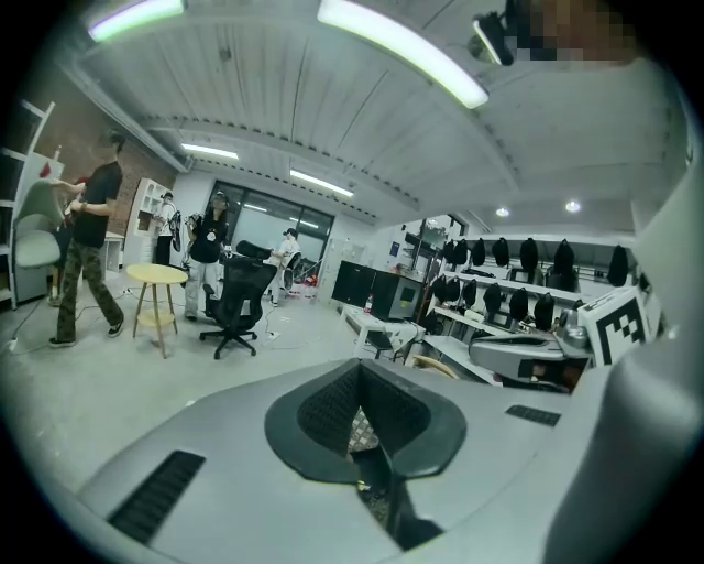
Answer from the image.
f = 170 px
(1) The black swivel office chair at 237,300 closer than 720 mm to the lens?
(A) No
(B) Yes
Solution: A
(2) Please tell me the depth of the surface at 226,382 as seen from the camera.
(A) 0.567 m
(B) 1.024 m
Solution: B
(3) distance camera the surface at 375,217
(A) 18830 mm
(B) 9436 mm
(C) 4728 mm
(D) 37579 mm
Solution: C
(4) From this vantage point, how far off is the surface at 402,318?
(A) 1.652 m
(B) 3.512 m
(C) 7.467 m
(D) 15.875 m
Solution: A
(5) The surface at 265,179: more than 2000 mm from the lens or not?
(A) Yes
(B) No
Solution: A
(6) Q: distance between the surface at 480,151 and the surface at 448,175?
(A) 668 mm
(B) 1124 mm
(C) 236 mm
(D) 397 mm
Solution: A
